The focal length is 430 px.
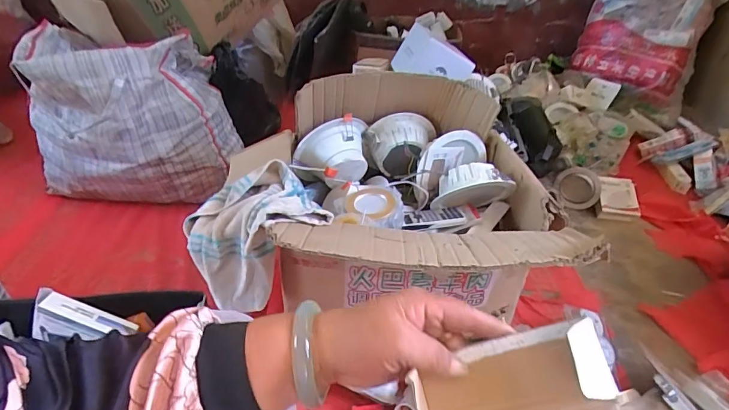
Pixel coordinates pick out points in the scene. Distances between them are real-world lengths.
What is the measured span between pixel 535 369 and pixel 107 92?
1.099 metres

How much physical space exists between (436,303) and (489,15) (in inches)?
68.31

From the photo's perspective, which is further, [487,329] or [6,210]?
[6,210]

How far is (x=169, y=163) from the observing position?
1.161 meters

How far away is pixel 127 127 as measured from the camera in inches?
41.59

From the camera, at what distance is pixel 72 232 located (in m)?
1.268

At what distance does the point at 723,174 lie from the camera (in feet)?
4.413

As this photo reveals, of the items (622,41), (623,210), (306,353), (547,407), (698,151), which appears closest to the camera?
(547,407)

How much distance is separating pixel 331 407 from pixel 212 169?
0.766 metres

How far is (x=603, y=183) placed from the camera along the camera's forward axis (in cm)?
128.5

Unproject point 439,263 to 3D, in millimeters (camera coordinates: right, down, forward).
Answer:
(95, 74, 539)

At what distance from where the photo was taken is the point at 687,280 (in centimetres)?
109.8

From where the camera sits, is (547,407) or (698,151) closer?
(547,407)

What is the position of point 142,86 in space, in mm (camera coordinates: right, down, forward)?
(-549, -294, 1054)

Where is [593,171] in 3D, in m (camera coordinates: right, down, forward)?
(0.694, -0.103, 1.288)

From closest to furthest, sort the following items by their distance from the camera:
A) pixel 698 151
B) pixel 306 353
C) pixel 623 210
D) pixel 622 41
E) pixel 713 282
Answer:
pixel 306 353, pixel 713 282, pixel 623 210, pixel 698 151, pixel 622 41

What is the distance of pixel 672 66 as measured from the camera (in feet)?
5.005

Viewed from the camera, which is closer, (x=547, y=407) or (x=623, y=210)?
(x=547, y=407)

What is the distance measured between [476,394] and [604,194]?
3.842 feet

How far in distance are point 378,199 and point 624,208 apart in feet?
2.792

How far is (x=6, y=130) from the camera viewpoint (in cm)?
161.7

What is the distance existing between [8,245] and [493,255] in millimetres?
1424

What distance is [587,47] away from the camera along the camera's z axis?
5.253 ft
